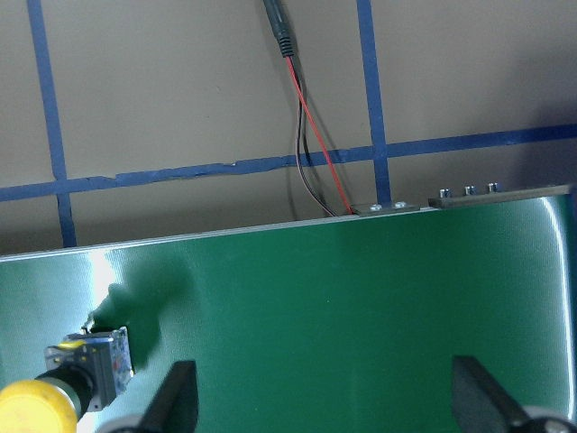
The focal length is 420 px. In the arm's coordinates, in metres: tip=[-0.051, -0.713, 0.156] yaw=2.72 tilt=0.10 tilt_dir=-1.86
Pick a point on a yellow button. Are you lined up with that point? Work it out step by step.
Yellow button: pixel (32, 405)
Spot straight below the gripper: (313, 314)
Gap right in the picture ≈ -0.133 m
Gap up in the picture ≈ -0.028 m
Picture right, in the arm's axes = (cos(yaw), sin(yaw)) = (cos(2.72), sin(2.72)) = (-0.912, 0.409)
Picture up, in the arm's axes = (-sin(yaw), cos(yaw)) = (-0.409, -0.912)
Move = gap right × picture right + gap up × picture up = -0.133 × (-0.912, 0.409) + (-0.028) × (-0.409, -0.912) = (0.133, -0.029) m
Target = tip + move = (-0.051, -0.713) + (0.133, -0.029) = (0.082, -0.742) m
Length of the move = √(0.133² + (-0.029)²) = 0.136 m
Lined up (within 0.02 m)? 0.136 ≥ 0.02, so no
